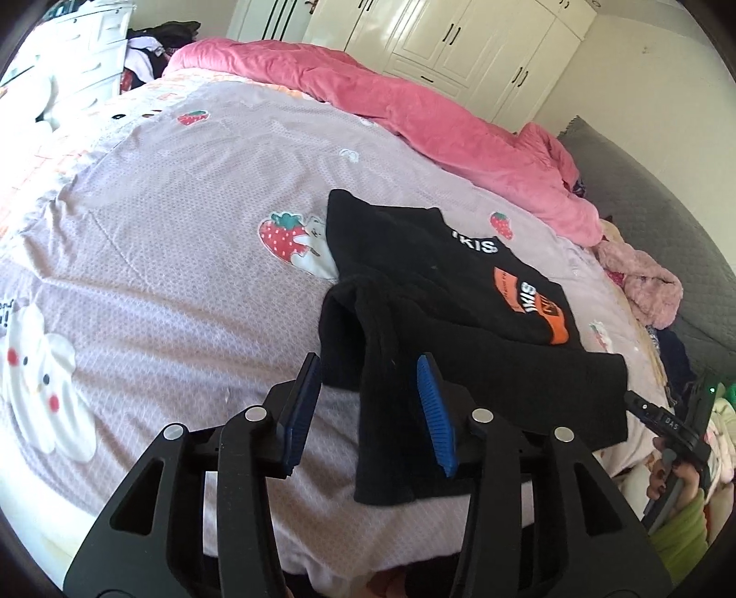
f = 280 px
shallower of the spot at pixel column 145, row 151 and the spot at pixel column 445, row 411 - The spot at pixel column 445, row 411
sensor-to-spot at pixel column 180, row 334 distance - 15.9 centimeters
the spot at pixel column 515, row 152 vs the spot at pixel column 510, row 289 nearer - The spot at pixel column 510, row 289
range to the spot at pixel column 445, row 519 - 15.0 centimeters
